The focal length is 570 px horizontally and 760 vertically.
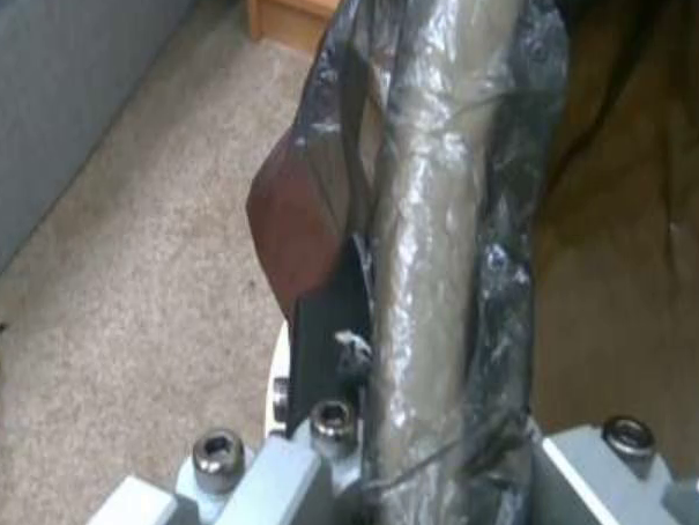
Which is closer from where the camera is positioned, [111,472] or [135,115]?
[111,472]

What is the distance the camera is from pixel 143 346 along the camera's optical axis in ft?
1.575

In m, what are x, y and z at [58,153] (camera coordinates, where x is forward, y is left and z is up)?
(0.560, 0.301, 0.085)

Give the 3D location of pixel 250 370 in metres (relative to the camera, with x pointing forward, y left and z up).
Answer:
(0.475, 0.086, -0.069)

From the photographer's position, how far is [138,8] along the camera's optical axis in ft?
2.063

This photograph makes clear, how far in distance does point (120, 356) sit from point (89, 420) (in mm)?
50

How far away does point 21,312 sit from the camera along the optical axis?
50.1cm

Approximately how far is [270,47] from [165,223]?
0.895 ft

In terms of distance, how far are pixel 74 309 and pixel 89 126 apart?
175 millimetres

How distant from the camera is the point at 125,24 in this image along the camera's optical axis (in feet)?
2.015

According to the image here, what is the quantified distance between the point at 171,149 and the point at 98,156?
82 millimetres

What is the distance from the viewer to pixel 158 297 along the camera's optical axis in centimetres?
50.9

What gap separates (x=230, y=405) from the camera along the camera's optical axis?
0.455 metres

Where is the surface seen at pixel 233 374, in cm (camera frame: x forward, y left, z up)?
(47.2, 9.9, -7.1)

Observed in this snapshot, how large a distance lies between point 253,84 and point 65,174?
23.8 cm

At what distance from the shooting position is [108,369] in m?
0.465

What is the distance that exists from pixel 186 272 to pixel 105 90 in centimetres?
20.7

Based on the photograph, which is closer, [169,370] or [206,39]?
[169,370]

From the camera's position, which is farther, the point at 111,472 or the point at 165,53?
the point at 165,53

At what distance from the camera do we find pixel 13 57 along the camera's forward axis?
0.475 metres

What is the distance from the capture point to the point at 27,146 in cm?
51.6
